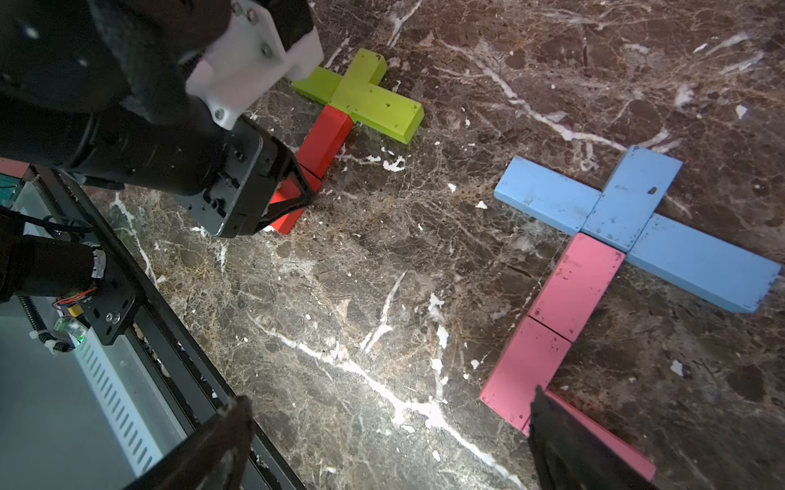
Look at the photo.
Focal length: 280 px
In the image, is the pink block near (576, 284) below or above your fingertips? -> The pink block near (576, 284) appears above the fingertips in the image.
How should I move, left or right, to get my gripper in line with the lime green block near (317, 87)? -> I'd say left.
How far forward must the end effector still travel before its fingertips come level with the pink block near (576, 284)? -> 8.6cm more.
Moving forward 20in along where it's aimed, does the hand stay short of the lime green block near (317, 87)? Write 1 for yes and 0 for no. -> 0
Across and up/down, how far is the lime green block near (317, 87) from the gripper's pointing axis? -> Shift 7.4cm to the left and 10.2cm up.
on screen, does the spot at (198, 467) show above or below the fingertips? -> The spot at (198, 467) appears below the fingertips in the picture.
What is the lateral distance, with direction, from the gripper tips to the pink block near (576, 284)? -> 11.8cm to the right, roughly.
